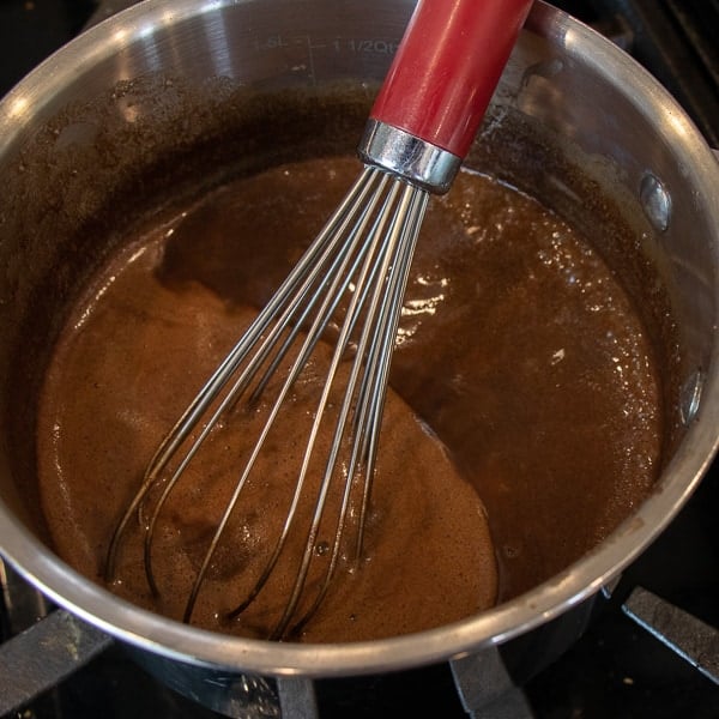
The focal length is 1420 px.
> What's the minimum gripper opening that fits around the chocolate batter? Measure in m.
The physical width of the chocolate batter comes out to 0.165 metres.
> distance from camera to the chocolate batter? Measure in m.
Seen from the camera, the chocolate batter lies at a depth of 0.385 metres.
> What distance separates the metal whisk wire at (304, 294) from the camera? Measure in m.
From the look of it, the metal whisk wire at (304, 294) is 0.352 metres from the camera.
